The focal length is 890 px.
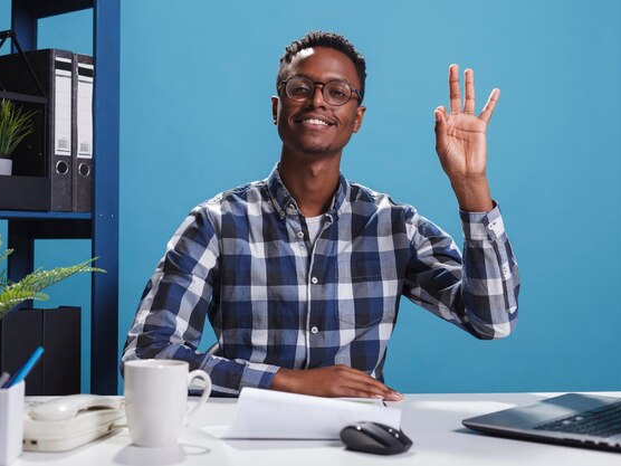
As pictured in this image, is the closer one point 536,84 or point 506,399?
point 506,399

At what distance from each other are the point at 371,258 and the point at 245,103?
50.4 inches

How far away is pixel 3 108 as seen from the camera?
6.78ft

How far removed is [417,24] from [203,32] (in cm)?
82

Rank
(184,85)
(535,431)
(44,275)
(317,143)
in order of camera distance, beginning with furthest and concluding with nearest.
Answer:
(184,85)
(317,143)
(44,275)
(535,431)

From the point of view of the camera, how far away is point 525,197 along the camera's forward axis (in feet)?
11.2

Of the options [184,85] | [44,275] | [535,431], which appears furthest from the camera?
[184,85]

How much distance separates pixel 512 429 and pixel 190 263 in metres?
0.93

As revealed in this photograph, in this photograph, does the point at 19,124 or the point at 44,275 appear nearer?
the point at 44,275

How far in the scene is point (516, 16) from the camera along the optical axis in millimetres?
3424

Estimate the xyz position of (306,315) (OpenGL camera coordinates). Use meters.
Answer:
(-0.01, -0.18, -1.94)

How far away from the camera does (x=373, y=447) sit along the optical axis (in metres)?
1.06

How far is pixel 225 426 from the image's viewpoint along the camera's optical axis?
47.8 inches

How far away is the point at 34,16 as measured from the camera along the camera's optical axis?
243 centimetres

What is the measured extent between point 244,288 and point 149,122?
1.25 m

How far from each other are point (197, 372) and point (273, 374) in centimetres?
54

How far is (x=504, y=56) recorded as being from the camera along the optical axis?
3417mm

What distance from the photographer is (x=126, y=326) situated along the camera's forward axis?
3016 mm

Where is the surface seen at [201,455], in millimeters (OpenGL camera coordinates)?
(-130, -264, -1056)

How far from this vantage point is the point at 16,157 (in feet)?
7.22

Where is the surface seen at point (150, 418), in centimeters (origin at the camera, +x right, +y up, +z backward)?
(-19, -22, -106)

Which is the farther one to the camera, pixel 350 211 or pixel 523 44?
pixel 523 44

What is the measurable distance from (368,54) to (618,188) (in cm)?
113
